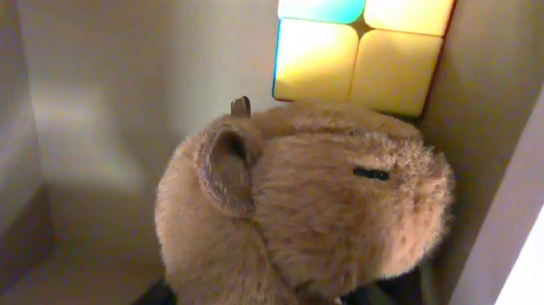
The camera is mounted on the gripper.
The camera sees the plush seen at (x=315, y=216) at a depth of 7 centimeters.
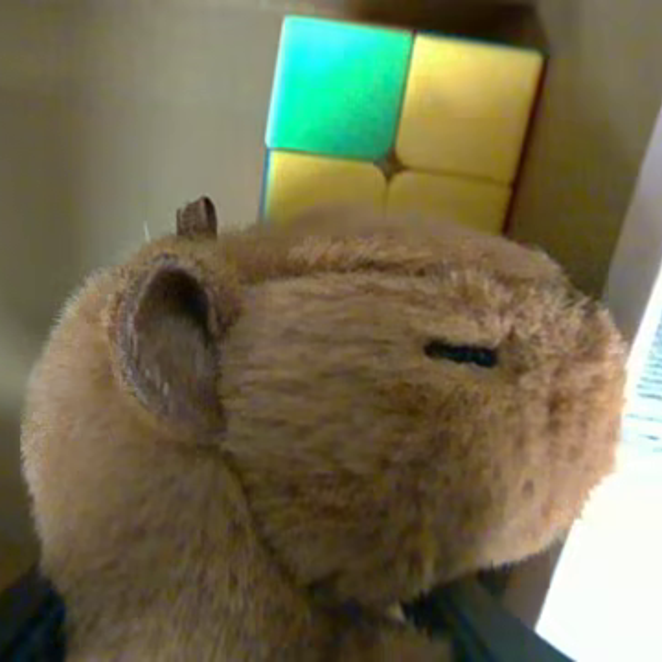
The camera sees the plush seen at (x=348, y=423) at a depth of 7 centimeters.
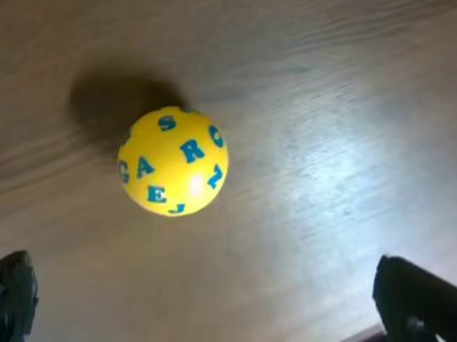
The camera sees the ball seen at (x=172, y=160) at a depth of 19 centimeters.
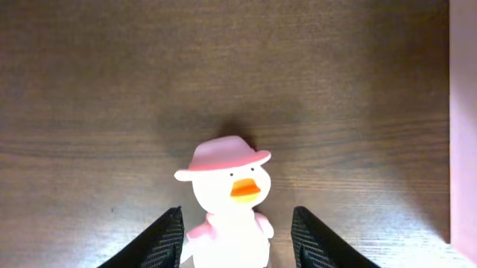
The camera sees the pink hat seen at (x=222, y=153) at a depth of 16 centimeters.
